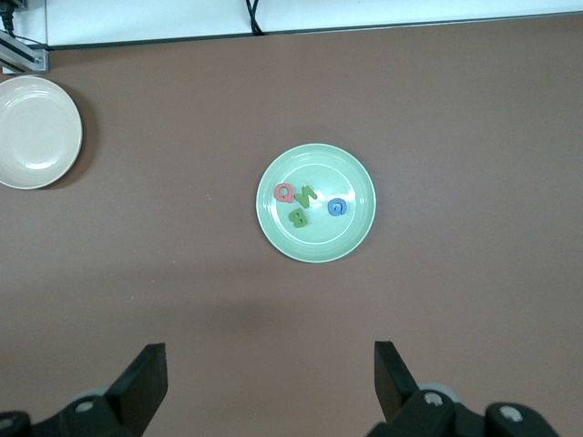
what is distance between point (78,30) and point (59,143)
I need it in millimetres. Reply in plain English.

Around 212 mm.

Along the viewing direction, how far away is point (529,126)? I need it in millimetres. Reply in plain English.

Its depth is about 588 mm.

Tell me the distance between point (529,126) and point (513,382). I need it in millimetres. Reply in plain English.

Somewhere around 433 mm.

